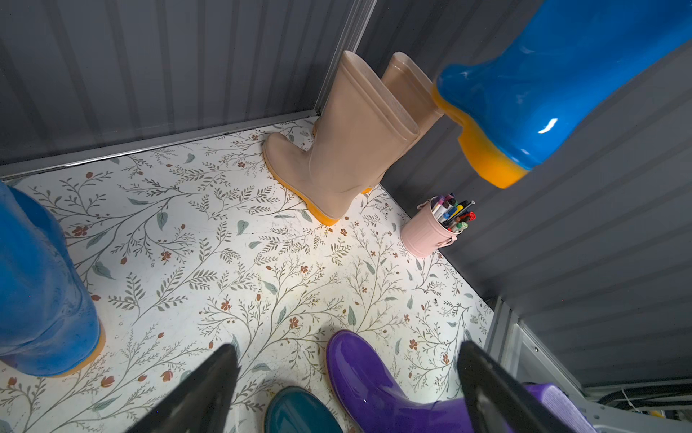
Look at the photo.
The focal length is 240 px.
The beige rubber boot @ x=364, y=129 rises 10 inches from the tabletop.
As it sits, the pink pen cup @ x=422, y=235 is 4 inches tall.
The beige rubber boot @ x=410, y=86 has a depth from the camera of 18 inches.
